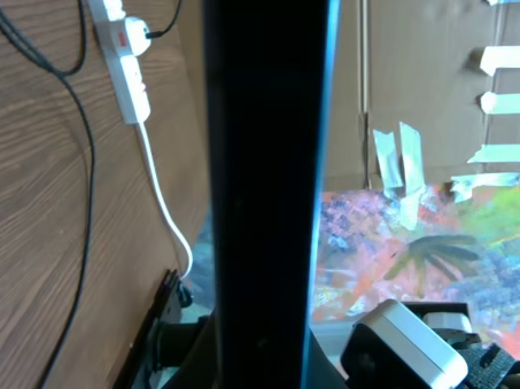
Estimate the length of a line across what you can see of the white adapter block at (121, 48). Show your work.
True span ≈ 6.7 cm
Edges: (104, 53), (150, 40)
Span in pixels = √((150 - 104)² + (53 - 40)²) = 48 px
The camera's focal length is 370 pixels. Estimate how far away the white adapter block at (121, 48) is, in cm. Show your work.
Distance = focal length · true span / span in pixels = 370 · 6.7 / 48 = 51.6 cm
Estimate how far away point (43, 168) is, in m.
0.386
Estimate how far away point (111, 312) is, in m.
0.494
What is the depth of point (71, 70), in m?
0.450
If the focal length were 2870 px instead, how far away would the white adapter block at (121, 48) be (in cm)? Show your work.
Distance = focal length · true span / span in pixels = 2870 · 6.7 / 48 = 400.6 cm
